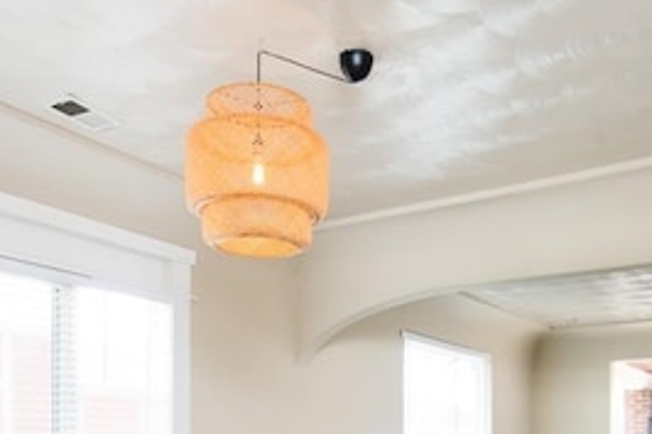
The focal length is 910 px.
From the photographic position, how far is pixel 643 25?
3.70 m

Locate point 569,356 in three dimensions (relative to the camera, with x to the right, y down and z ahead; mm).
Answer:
(2897, 1659, 10530)

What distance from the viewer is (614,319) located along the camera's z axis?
9.85m

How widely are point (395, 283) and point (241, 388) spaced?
1.33 m

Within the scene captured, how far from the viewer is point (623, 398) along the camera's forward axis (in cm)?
1028

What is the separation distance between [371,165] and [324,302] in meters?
1.70

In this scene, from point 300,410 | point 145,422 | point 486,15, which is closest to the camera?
point 486,15

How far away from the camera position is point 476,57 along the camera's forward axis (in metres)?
4.03

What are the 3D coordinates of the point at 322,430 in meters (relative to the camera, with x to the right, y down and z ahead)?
(-0.02, 1.67, 7.05)

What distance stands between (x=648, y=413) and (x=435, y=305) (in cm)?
340

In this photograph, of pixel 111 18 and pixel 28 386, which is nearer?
pixel 111 18

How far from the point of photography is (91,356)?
5.46 metres

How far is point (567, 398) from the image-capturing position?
34.3 ft

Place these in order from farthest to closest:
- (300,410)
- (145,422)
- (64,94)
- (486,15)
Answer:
(300,410) > (145,422) > (64,94) > (486,15)

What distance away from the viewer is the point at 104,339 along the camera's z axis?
5.55 m

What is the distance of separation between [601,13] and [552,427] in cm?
780

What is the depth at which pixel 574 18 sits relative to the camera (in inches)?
144

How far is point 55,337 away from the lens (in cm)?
527

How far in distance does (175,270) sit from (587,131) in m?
2.76

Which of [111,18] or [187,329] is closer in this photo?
[111,18]

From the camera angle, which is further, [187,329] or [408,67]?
[187,329]

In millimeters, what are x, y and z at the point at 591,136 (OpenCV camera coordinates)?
(1476, -446, 4960)

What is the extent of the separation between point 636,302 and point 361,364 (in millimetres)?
3001
